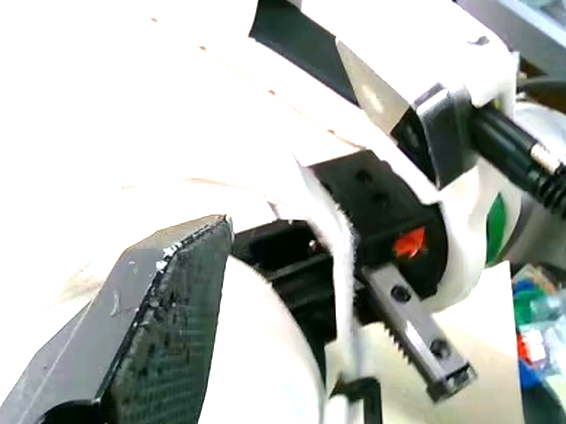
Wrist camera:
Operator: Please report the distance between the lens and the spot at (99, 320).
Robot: 70 mm
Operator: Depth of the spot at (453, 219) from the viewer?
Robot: 176 mm
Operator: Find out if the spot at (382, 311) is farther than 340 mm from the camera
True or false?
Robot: false
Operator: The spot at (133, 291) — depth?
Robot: 73 mm
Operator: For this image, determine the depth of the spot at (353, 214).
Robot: 169 mm
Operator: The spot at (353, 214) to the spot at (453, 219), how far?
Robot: 34 mm
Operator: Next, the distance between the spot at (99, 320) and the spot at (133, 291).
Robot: 6 mm
